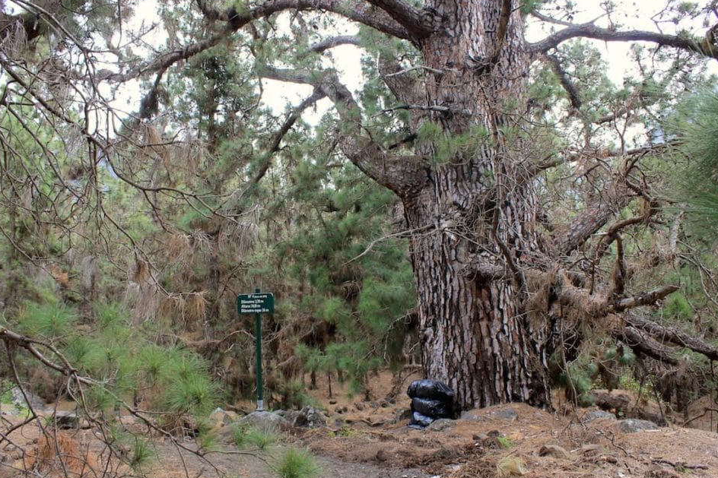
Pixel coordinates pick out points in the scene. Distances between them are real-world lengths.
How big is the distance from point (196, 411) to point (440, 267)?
3.77 meters

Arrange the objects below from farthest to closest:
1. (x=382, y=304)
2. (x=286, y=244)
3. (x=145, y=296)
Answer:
1. (x=286, y=244)
2. (x=382, y=304)
3. (x=145, y=296)

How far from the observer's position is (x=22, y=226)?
762 centimetres

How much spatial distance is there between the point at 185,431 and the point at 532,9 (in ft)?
19.1

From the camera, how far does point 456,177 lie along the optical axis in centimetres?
601

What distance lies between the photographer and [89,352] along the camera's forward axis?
2.51m

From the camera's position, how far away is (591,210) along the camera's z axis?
578 cm

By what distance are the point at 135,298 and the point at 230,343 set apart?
5.90m

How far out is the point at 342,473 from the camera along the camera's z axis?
4202 millimetres

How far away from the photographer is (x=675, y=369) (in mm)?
5110

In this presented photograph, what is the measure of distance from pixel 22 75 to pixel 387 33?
12.9ft

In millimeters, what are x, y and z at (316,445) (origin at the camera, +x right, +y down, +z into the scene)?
(-352, 1721, 4952)

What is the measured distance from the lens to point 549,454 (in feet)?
13.3

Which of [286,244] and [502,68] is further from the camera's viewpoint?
[286,244]

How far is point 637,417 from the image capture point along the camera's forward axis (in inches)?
281

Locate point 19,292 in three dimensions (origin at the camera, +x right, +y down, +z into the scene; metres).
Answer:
(-4.79, 0.76, 8.30)

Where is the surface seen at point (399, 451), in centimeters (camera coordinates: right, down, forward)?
(31, 163, 459)

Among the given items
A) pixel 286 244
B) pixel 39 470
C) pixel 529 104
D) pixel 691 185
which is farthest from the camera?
pixel 286 244

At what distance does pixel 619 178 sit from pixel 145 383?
9.24ft

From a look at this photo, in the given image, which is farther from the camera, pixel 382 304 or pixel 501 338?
pixel 382 304

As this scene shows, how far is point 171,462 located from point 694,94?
3637 millimetres

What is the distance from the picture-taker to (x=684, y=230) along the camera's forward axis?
3.11m

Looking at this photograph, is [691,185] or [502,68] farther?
[502,68]
